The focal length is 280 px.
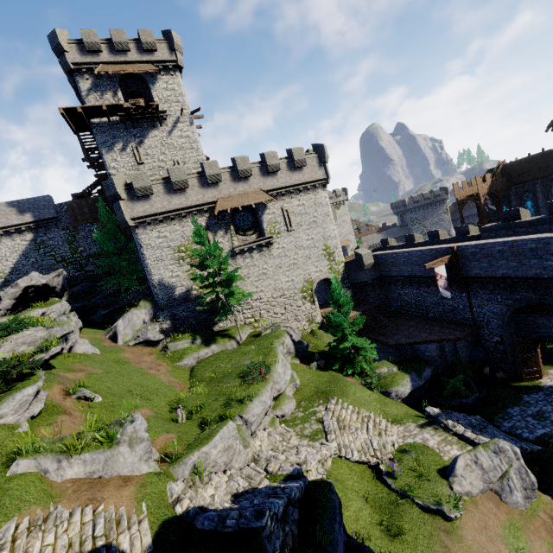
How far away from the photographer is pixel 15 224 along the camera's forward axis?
99.8ft

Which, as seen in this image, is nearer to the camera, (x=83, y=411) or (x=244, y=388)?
(x=83, y=411)

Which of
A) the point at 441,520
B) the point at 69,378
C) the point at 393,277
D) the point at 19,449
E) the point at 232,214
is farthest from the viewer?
the point at 393,277

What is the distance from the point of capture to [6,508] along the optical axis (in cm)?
675

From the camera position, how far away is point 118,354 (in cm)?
1959

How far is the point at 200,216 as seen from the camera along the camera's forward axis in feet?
82.9

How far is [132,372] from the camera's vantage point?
17.3 metres

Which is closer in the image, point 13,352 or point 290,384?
point 13,352

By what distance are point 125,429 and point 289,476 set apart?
6.28 metres

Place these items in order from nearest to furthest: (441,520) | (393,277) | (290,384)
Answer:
(441,520) < (290,384) < (393,277)

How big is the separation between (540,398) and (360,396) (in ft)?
41.3

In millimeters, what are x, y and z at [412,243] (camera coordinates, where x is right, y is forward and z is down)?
(15150, 30781, -3703)

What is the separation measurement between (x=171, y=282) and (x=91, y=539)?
63.4 ft

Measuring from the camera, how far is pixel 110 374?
627 inches

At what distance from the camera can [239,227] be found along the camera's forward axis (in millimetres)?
27453

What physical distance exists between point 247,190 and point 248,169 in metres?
1.87

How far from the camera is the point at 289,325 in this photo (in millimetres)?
23953

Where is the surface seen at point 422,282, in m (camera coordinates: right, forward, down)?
(14.15, 26.88, 0.55)

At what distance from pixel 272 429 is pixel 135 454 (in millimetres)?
8164

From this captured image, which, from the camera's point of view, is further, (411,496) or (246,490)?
(411,496)

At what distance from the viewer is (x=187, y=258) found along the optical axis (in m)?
24.9

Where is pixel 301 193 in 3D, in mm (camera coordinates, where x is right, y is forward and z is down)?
(2569, 28844, -8698)

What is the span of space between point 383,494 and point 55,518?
11901 millimetres
